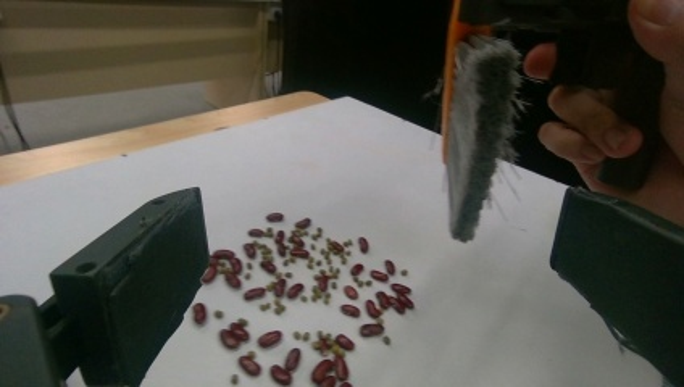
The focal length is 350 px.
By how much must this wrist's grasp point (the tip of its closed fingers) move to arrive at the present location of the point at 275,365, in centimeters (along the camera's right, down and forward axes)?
(-5.1, 10.2, 10.1)

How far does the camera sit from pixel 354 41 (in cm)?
109.5

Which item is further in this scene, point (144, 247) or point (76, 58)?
point (76, 58)

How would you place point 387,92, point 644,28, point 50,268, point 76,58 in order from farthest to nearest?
point 76,58 → point 387,92 → point 50,268 → point 644,28

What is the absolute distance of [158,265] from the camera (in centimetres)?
6.7

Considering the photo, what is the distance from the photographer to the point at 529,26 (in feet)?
0.562

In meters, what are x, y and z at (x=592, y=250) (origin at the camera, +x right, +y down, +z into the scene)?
(0.058, 0.013, 0.081)

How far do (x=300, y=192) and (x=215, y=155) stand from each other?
122mm

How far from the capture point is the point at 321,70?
4.198ft

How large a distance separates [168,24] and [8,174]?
1255 millimetres

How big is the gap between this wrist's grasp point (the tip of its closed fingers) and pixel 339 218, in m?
0.235

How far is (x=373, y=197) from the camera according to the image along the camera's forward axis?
38.5 centimetres

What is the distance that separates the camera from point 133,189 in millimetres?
338

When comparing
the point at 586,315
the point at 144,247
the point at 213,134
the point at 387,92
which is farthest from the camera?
the point at 387,92

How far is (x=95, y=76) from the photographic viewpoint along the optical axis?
50.21 inches

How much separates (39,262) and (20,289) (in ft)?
0.082

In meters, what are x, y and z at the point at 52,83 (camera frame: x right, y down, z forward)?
(-0.997, -0.381, 1.195)

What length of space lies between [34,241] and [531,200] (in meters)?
0.500

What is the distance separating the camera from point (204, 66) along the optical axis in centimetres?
153.8

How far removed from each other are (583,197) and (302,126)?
462 mm

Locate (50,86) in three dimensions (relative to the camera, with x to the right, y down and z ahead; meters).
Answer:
(-1.004, -0.371, 1.197)

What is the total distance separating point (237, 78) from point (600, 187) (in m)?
1.690

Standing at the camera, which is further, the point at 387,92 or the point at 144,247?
the point at 387,92

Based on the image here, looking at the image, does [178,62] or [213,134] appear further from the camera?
[178,62]

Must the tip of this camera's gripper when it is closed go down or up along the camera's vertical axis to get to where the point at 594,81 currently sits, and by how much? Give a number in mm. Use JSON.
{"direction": "up", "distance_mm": 60}

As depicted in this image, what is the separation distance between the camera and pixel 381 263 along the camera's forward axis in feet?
0.991

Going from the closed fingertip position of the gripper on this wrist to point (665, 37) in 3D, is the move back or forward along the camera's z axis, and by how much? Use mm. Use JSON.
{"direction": "forward", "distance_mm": 33}
